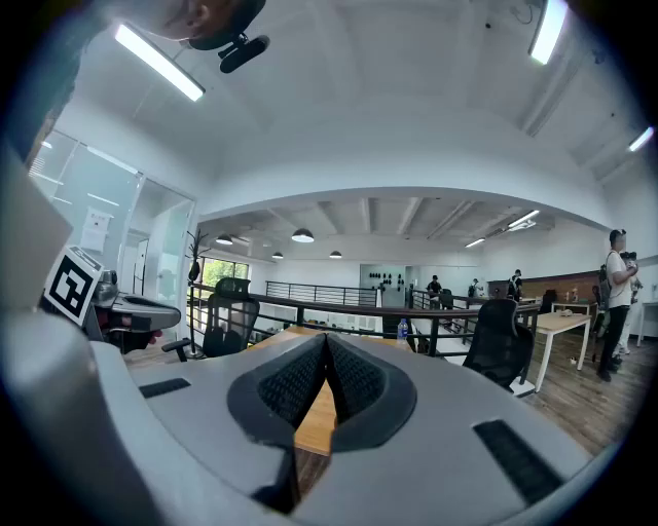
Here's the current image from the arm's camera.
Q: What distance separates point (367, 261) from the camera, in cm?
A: Its depth is about 654.2cm.
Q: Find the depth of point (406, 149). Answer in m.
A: About 1.422m.
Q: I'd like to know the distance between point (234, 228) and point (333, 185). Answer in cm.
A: About 546.9cm, straight-line.
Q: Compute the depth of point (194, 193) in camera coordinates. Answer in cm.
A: Approximately 201.6cm.
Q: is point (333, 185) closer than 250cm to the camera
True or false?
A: True.
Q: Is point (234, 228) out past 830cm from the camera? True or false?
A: False.
